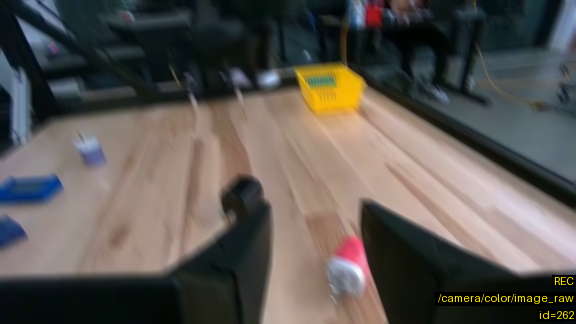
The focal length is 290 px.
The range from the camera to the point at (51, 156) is 0.51 m.
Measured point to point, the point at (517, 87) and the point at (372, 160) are 4.34 m apart.
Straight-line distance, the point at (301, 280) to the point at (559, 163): 2.83 m.
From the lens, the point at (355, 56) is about 3.13 m away.
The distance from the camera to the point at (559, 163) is 2.21 m.
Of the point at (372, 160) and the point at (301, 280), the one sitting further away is the point at (372, 160).
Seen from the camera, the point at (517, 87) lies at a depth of 3.64 m.
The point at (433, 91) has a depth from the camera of 3.36 m.
